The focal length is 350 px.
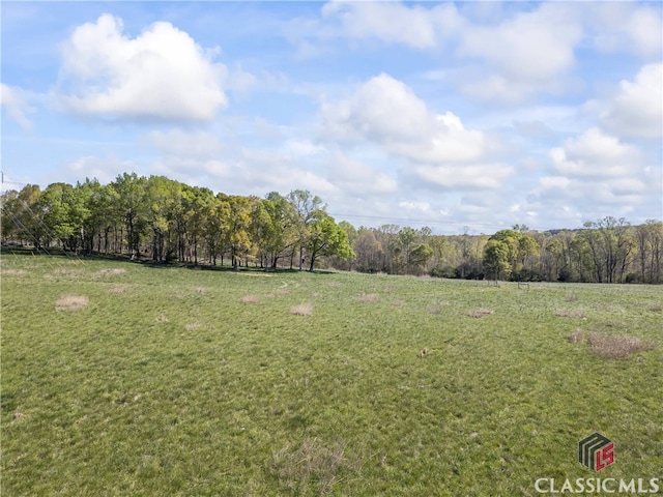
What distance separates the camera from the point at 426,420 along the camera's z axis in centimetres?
1409

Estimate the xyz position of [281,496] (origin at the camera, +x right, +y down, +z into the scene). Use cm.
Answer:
(-152, 749, 1072)

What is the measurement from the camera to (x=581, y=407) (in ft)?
47.6

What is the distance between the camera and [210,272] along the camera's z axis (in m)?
60.9

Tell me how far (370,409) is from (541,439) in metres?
6.32

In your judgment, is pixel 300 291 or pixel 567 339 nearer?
pixel 567 339

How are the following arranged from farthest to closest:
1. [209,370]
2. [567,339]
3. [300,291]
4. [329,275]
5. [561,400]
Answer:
[329,275], [300,291], [567,339], [209,370], [561,400]

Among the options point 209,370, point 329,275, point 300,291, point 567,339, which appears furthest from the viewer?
point 329,275

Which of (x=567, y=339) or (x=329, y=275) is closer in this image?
(x=567, y=339)

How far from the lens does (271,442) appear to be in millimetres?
13047

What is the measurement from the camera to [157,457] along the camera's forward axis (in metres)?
12.2

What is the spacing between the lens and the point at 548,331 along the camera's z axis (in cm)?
2481

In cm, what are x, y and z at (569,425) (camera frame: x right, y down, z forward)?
(902, 670, 1347)

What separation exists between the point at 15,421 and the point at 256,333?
12.8 m

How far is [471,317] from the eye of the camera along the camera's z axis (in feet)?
99.6

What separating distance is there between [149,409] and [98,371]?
5.25 meters

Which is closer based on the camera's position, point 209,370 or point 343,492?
point 343,492

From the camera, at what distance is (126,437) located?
13.2 meters

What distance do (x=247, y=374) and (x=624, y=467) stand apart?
15277 millimetres

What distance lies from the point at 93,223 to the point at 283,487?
8247cm

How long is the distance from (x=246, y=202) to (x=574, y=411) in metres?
61.7

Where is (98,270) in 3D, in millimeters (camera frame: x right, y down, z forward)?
(-34806, 3333, 53125)

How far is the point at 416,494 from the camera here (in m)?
10.6
